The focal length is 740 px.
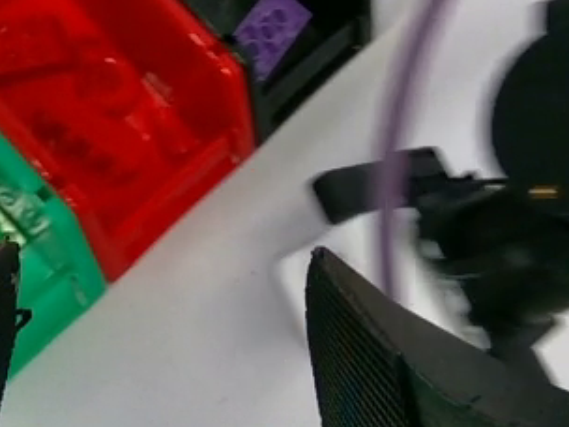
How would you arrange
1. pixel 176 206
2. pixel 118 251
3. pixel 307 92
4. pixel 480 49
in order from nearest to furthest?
pixel 118 251
pixel 176 206
pixel 307 92
pixel 480 49

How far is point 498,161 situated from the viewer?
0.732ft

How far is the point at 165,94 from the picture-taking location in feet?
1.445

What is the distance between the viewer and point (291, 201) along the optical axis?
1.559ft

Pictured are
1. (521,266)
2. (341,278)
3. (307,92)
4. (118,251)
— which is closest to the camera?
(341,278)

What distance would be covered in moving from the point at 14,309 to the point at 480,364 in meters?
0.091

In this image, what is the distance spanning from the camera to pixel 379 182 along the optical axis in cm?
32.3

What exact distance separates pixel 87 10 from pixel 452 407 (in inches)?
16.23

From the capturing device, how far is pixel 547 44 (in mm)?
218

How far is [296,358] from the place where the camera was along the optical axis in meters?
0.454

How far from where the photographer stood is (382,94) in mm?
522

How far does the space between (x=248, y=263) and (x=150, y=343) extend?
0.256 ft

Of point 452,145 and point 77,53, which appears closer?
point 77,53

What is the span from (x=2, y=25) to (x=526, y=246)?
30.5 centimetres

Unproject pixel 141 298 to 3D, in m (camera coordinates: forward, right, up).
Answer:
(0.422, -0.083, -0.049)

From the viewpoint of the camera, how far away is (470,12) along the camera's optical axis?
57.2cm

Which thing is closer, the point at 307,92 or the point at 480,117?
the point at 307,92

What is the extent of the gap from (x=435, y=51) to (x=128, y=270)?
0.928 ft

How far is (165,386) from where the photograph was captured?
0.417m

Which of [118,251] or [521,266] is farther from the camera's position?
[118,251]

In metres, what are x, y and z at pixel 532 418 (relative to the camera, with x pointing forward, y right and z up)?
(0.071, 0.022, -0.018)

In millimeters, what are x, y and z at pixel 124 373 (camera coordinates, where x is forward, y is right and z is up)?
(409, -90, -90)
